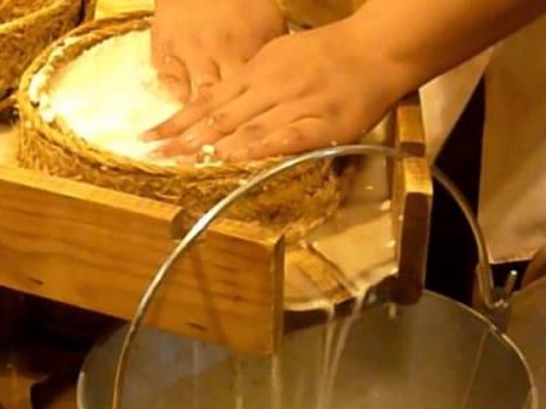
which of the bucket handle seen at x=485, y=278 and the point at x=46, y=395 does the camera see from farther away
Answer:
the point at x=46, y=395
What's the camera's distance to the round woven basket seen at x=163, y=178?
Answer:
1.54 m
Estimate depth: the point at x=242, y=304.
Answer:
1.47 m
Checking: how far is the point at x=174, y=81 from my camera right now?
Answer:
1.68 m
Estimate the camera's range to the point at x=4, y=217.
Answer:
1.53 m
